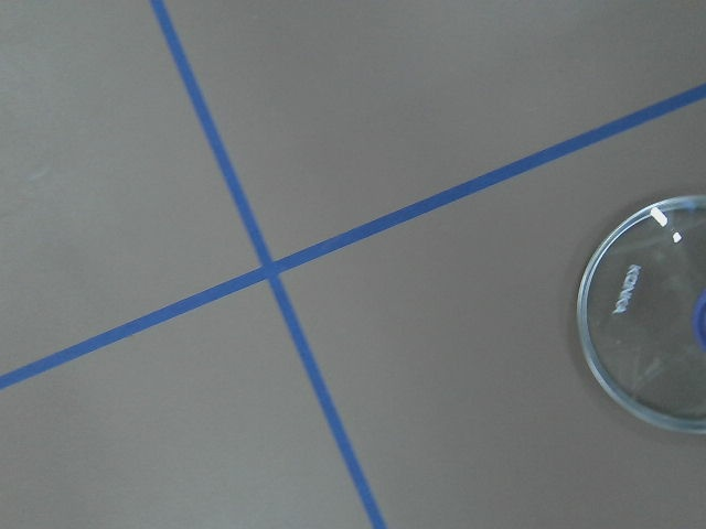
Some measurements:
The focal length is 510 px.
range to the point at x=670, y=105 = 37.8 centimetres.
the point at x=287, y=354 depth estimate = 39.4 centimetres.
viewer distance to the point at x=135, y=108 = 39.5 centimetres.
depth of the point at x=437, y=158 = 38.6 centimetres.
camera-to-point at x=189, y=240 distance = 39.6 centimetres.
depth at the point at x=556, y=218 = 38.3 centimetres.
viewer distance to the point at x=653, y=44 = 37.7 centimetres.
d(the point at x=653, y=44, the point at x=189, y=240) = 37.8 centimetres.
